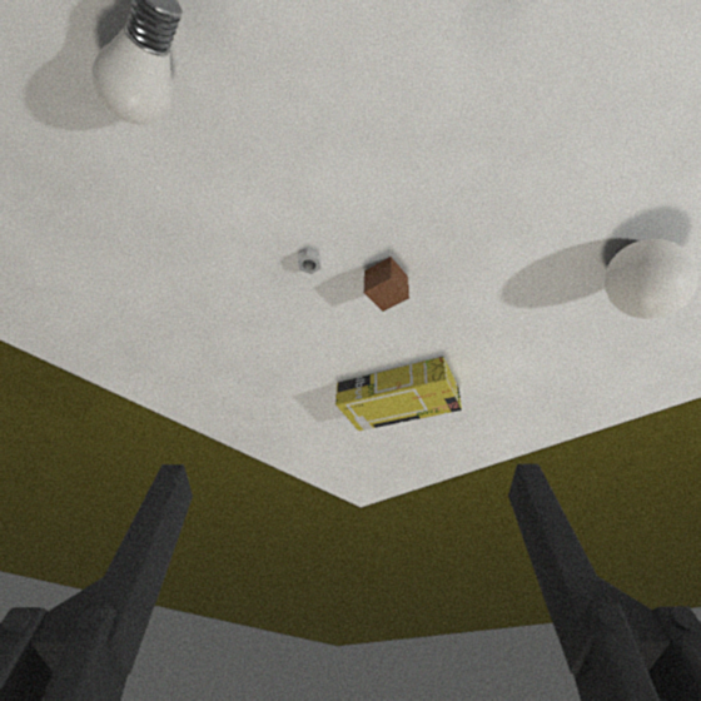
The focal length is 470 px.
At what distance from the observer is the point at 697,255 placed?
26.8 cm

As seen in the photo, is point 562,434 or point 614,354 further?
point 562,434

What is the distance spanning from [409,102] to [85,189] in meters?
0.176

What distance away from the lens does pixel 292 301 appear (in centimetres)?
31.0

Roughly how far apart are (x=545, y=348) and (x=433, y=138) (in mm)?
179

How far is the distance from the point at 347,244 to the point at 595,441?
1.798m

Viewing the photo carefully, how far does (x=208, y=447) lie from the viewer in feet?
6.364

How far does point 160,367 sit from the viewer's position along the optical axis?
37.2 centimetres

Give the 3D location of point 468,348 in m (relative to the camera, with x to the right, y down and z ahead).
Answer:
(0.085, -0.001, 0.338)

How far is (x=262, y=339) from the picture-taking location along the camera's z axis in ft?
1.119

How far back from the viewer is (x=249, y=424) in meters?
0.433

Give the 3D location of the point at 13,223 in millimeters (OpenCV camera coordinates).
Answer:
(-195, -73, 272)

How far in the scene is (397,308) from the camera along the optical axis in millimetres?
311

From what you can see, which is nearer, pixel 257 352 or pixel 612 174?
pixel 612 174

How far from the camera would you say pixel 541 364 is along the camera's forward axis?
34.9cm

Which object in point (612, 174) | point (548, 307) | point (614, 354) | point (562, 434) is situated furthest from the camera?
point (562, 434)

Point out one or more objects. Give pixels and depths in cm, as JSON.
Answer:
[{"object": "ball", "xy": [651, 278], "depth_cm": 23.7}, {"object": "box", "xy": [399, 394], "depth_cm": 34.7}, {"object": "nut", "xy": [311, 255], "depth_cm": 27.3}, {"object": "block", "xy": [386, 284], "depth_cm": 26.9}, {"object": "bulb", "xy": [139, 64], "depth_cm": 18.1}]

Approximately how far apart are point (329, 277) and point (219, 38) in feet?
0.443
